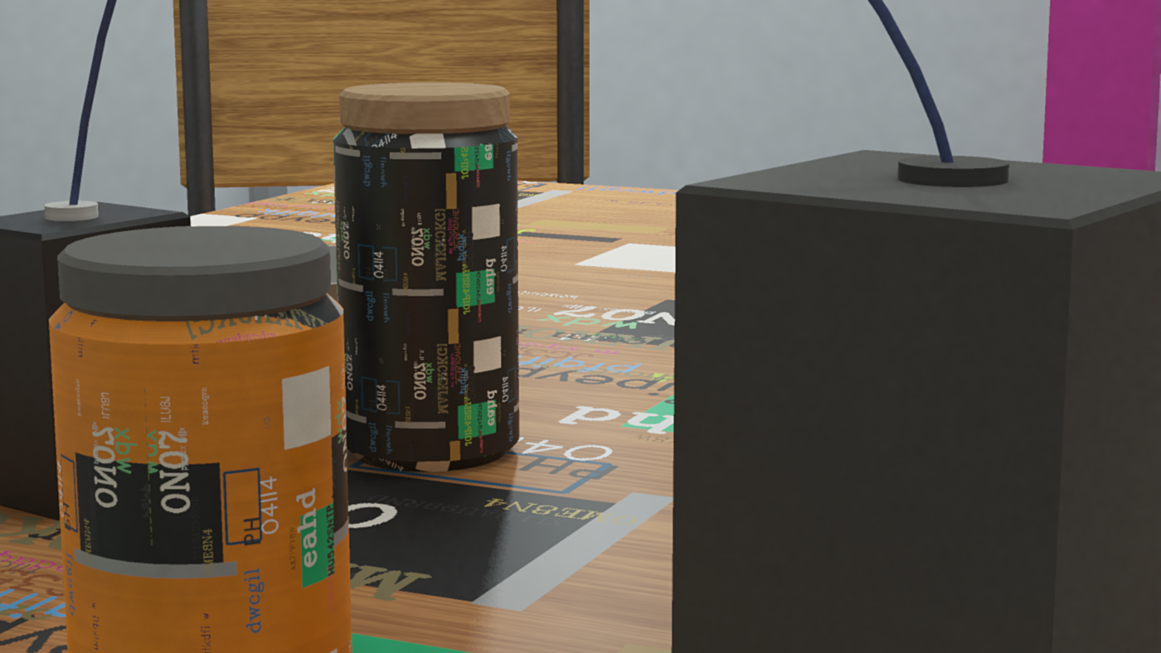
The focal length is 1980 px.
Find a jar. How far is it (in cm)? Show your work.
Location: (201, 442)
Opposite edges: (56, 444), (345, 437)
Apparent size = √((345 − 56)² + (444 − 437)²) = 289 px
Physical size ≈ 8.0 cm
Depth = focal length × physical size / apparent size = 1980 × 8.0 / 289 = 54.8 cm
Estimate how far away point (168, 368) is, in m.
0.525
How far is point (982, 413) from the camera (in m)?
0.491
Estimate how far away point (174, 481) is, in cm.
53.1
